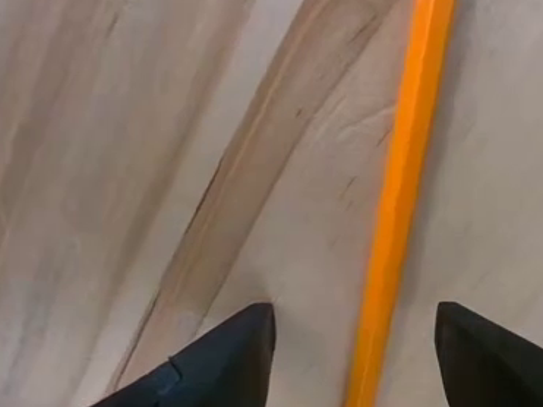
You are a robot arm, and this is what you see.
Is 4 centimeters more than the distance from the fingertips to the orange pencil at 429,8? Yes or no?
no
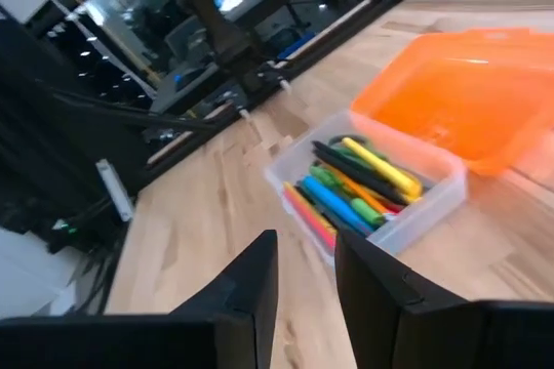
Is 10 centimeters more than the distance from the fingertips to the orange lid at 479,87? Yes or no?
no
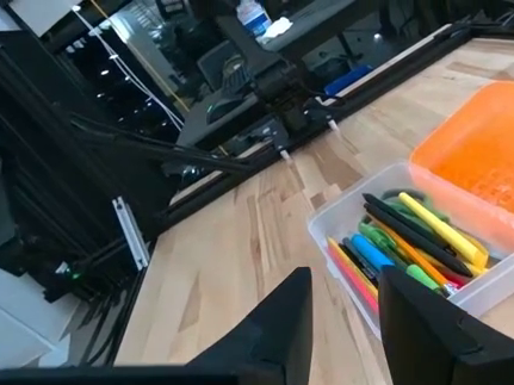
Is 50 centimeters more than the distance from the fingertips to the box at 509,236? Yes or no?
yes
